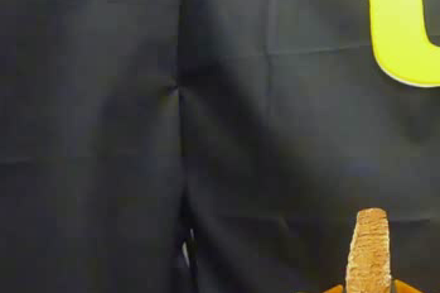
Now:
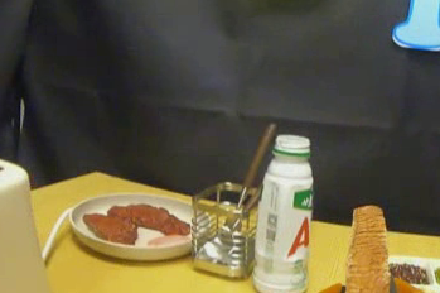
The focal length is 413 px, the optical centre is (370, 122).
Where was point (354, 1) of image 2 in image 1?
out of view
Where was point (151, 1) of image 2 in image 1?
[322, 114]
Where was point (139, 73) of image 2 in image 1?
[330, 190]
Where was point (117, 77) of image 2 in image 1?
[306, 197]
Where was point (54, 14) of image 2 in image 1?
[209, 139]
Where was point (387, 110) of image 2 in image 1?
out of view
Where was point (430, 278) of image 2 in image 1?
out of view
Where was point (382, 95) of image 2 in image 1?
out of view
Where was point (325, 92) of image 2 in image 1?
out of view
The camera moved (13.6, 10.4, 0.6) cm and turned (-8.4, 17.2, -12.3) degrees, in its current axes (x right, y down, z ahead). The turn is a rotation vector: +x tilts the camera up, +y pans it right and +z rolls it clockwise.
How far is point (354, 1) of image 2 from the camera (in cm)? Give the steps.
Match in image 1: out of view, so can't triangulate
Depth by eye: about 75.8 cm
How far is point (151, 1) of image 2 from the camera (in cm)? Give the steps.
Match in image 1: (322, 114)
Lens distortion: too large to triangulate
Depth by eye: about 71.9 cm
